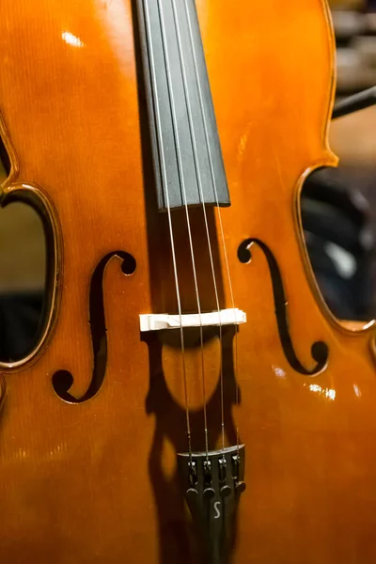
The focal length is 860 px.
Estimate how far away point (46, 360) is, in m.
0.706
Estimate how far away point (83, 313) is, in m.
0.720
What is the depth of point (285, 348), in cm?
75.4
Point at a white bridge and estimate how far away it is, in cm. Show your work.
Location: (192, 320)
Edge pixels: (140, 322), (245, 316)
Apparent span = sqrt((245 - 140)^2 + (322 - 316)^2) = 105 px
True span: about 8.8 cm
Depth = focal length * true span / apparent span = 860 * 8.8 / 105 = 72.1 cm
